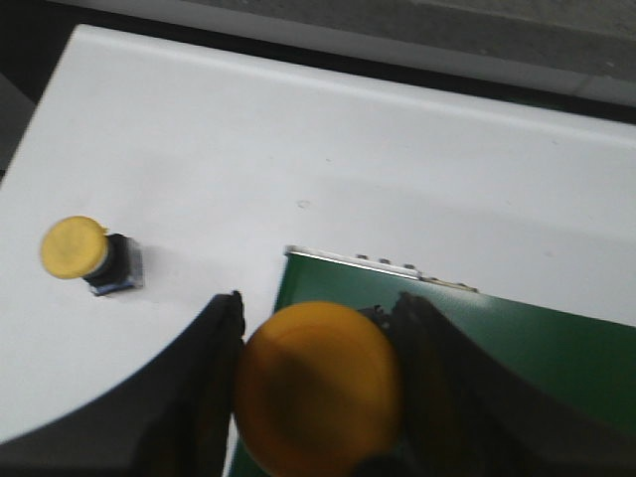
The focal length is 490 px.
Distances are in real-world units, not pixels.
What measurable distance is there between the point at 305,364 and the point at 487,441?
0.046 m

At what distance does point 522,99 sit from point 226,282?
268mm

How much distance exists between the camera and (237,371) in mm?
113

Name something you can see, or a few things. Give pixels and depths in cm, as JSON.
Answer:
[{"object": "yellow button", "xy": [316, 388], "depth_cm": 10.7}]

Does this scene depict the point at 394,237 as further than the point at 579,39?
Yes

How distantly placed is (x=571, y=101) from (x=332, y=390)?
0.358 metres

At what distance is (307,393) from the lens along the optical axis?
0.107 metres

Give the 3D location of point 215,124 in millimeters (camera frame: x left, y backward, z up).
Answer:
(82, -387, 73)

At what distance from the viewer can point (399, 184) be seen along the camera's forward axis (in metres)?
0.367

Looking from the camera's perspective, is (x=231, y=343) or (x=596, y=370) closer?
(x=231, y=343)

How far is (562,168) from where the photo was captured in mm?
367

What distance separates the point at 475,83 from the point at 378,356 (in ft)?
1.073

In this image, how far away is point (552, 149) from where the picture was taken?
37.2 cm

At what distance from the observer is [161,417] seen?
6.8 centimetres

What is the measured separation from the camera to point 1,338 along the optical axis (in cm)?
34.1

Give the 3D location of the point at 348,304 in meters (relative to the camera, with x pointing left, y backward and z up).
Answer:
(-0.017, -0.275, -0.050)

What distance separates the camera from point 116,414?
0.069 m

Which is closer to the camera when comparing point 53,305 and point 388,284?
point 388,284
